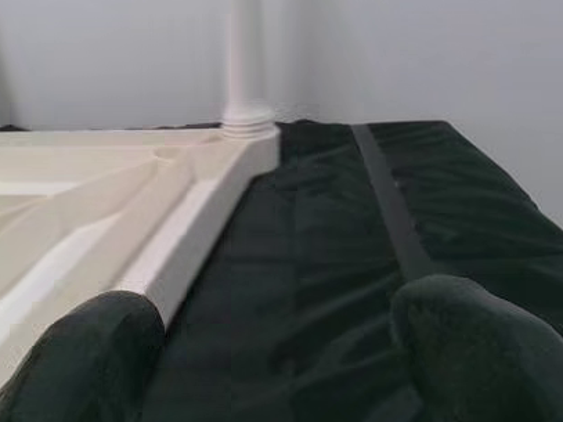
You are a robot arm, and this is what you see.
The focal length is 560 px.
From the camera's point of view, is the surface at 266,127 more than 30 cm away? yep
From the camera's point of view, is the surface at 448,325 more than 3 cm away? yep
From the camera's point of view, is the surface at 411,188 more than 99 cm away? nope
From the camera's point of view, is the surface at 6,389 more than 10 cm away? nope
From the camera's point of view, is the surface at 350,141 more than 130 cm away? nope
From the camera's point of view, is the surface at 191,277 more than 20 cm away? yep
